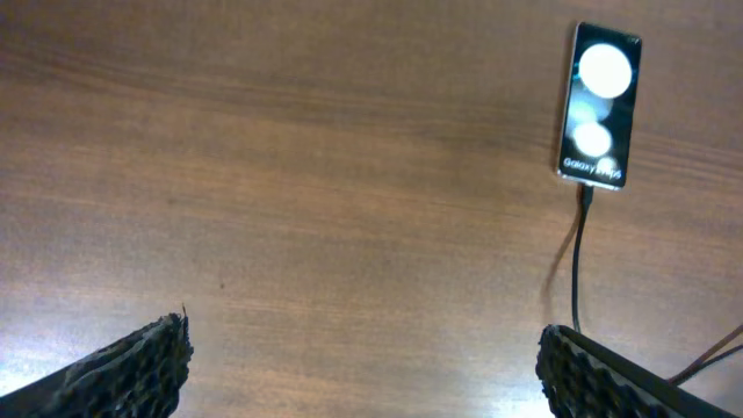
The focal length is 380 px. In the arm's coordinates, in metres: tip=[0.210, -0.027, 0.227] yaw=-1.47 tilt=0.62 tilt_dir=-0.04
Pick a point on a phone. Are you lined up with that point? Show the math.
Phone: pixel (605, 63)
Where the gripper would land if lowered vertically: (343, 289)
Error right in the picture ≈ 0.265 m
Error up in the picture ≈ 0.228 m
Picture right, in the arm's axes = (cos(yaw), sin(yaw)) = (cos(-1.47), sin(-1.47)) = (0.101, -0.995)
Picture up, in the arm's axes = (-sin(yaw), cos(yaw)) = (0.995, 0.101)
Move = error right × picture right + error up × picture up = 0.265 × (0.101, -0.995) + 0.228 × (0.995, 0.101) = (0.254, -0.241) m
Goal = tip + move = (0.210, -0.027) + (0.254, -0.241) = (0.464, -0.268) m
Length of the move = √(0.254² + (-0.241)²) = 0.350 m
Lined up (within 0.02 m)? 0.350 ≥ 0.02, so no
